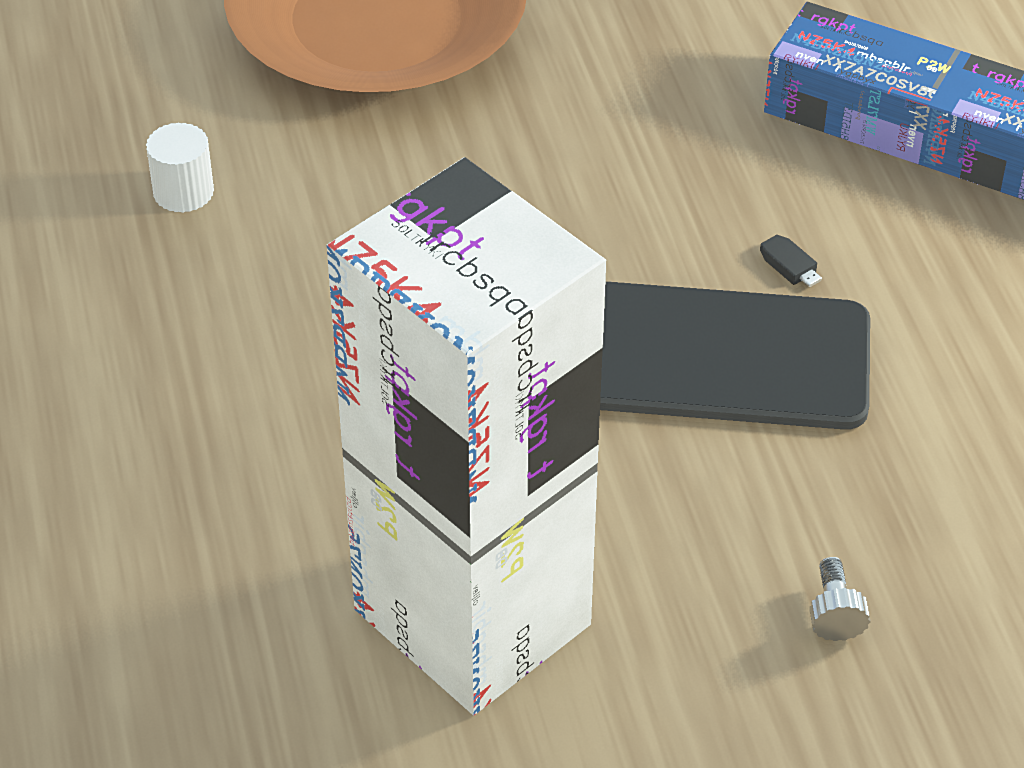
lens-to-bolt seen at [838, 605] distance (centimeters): 100.8
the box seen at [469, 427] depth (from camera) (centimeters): 86.7
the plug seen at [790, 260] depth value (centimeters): 116.4
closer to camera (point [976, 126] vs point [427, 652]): point [427, 652]
